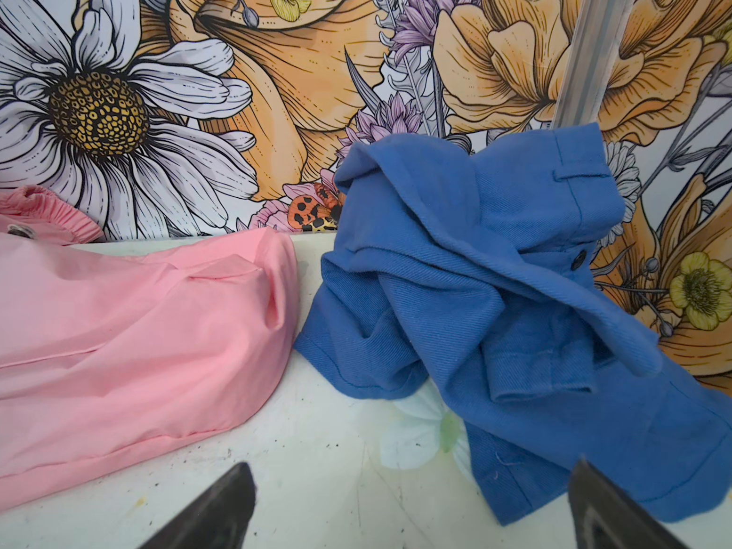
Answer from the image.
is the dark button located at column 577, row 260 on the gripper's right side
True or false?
true

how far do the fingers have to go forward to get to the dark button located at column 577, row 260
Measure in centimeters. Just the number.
22.0

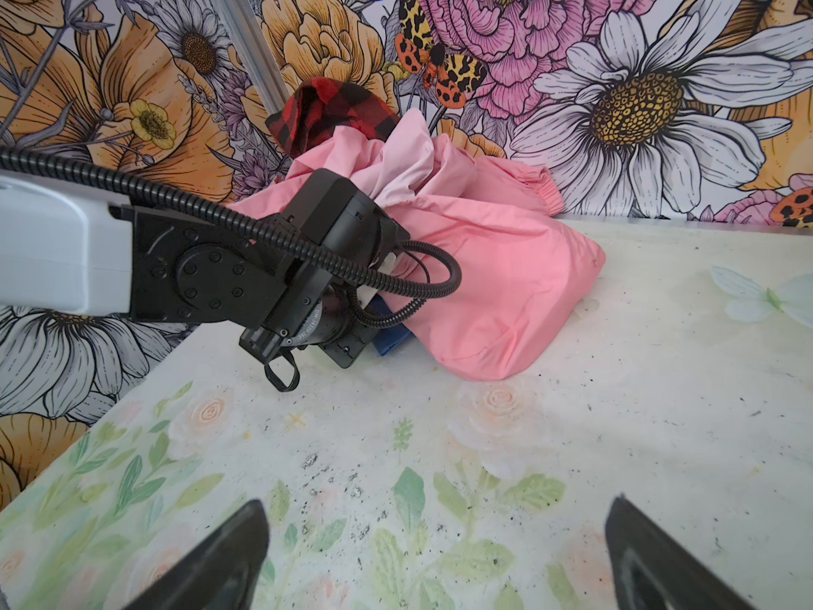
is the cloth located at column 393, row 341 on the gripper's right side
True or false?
false

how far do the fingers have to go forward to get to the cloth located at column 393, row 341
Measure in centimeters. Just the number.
32.3

